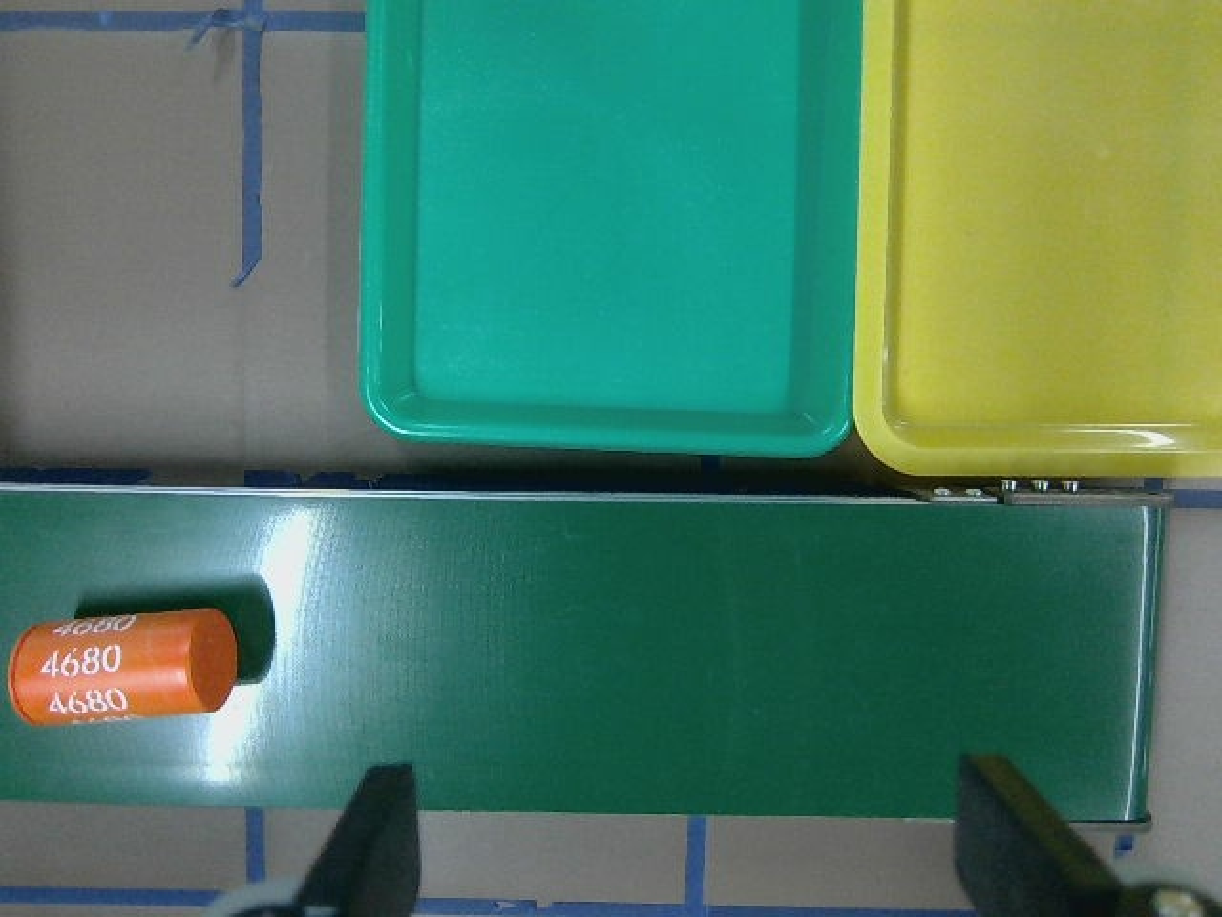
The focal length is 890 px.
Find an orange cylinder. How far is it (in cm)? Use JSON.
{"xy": [163, 663], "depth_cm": 38.6}
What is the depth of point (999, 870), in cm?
12.9
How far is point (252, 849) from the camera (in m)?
0.496
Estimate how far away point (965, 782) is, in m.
0.141
